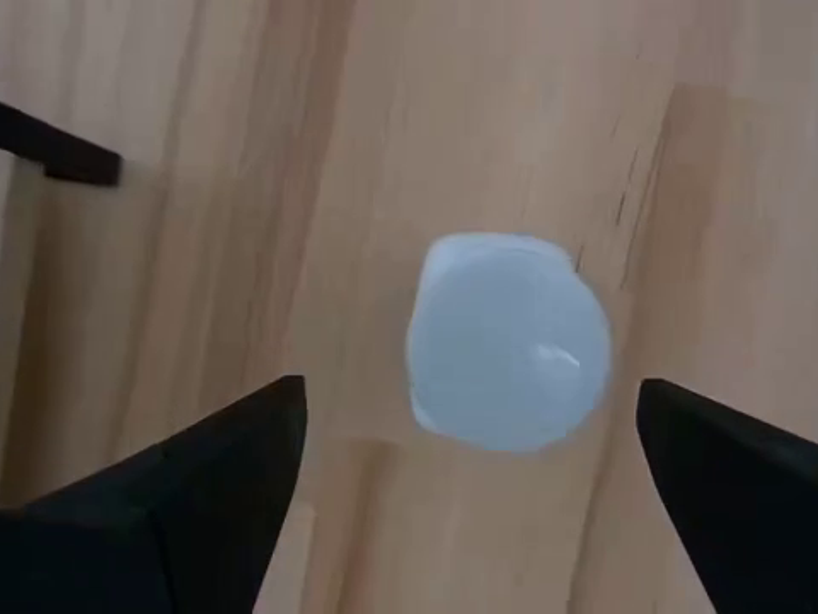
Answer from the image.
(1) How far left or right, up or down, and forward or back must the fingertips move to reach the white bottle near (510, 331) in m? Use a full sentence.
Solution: My fingers reach the white bottle near (510, 331) once I move 0.005 metres to the right, 0.015 metres up and 0.002 metres forward.
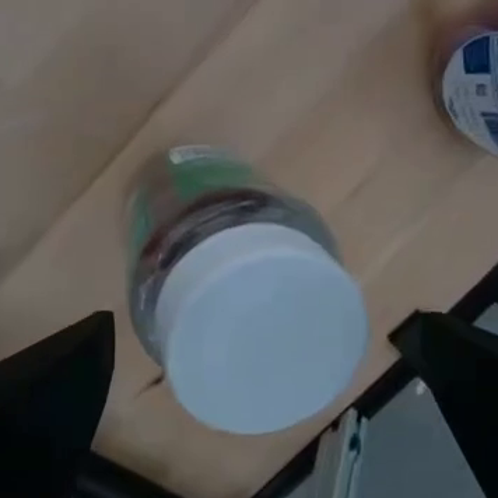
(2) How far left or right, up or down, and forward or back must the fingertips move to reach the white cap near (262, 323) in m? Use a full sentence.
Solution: My fingers reach the white cap near (262, 323) once I move 0.003 metres to the left, 0.004 metres up and 0.001 metres back.
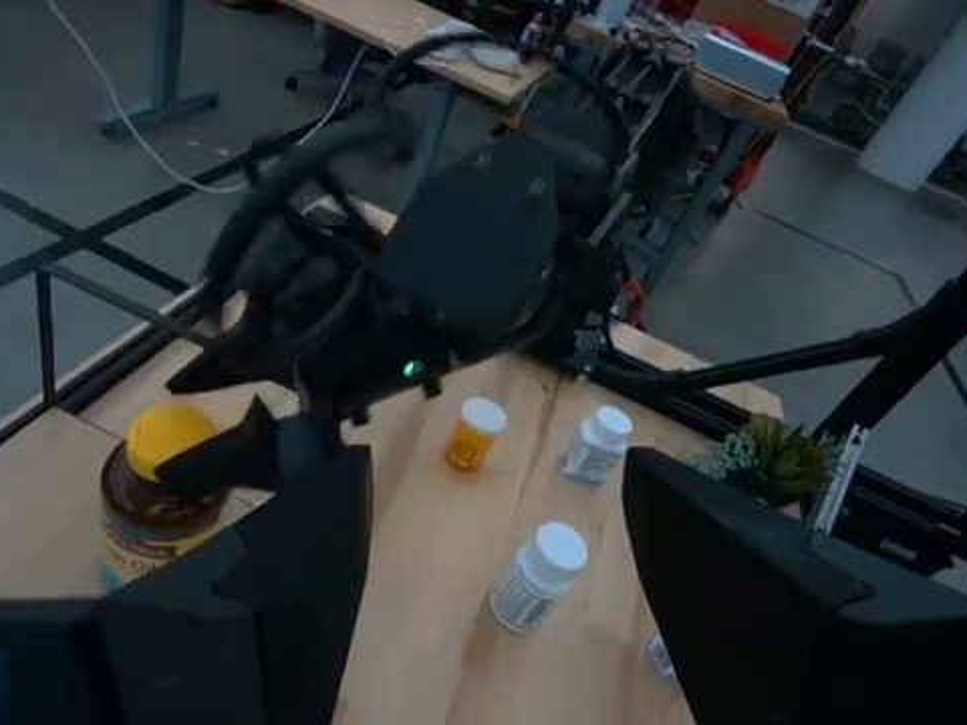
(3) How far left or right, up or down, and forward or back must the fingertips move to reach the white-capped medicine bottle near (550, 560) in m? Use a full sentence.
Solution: My fingers reach the white-capped medicine bottle near (550, 560) once I move 0.065 metres to the right, 0.250 metres down and 0.319 metres forward.
